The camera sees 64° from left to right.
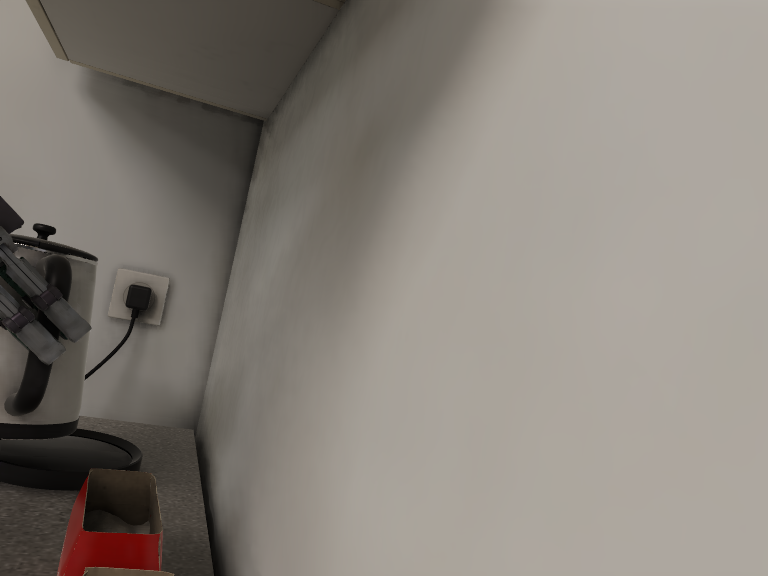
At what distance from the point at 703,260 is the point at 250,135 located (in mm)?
1048

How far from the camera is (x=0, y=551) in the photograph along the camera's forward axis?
50.7cm

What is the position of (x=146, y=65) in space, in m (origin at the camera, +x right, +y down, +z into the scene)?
(-0.345, -0.323, 0.885)

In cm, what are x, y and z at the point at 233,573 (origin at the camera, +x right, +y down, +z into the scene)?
(-12.7, 24.0, 51.3)

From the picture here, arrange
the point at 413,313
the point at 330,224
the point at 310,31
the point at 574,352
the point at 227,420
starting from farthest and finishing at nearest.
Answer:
the point at 227,420 → the point at 310,31 → the point at 330,224 → the point at 413,313 → the point at 574,352

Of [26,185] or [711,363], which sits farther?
[26,185]

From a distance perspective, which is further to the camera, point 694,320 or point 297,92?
point 297,92

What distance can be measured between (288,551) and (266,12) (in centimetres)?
52.3

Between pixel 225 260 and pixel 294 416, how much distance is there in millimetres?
707

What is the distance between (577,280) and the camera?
164 mm

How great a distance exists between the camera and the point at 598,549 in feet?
0.449

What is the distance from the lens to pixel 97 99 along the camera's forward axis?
3.310ft

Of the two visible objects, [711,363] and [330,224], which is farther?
[330,224]

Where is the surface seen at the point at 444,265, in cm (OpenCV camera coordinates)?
(2.4, -0.9, 24.5)

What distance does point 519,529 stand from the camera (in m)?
0.165

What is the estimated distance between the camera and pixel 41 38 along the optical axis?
97.9 centimetres

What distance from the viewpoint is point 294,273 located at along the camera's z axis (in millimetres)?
535

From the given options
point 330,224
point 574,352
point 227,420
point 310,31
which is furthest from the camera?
point 227,420

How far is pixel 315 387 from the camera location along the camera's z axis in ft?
1.283

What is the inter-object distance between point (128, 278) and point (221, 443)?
0.417 meters

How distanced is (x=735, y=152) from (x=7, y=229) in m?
0.595

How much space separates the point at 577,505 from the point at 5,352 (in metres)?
0.634

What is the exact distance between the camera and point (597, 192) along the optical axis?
16.3cm
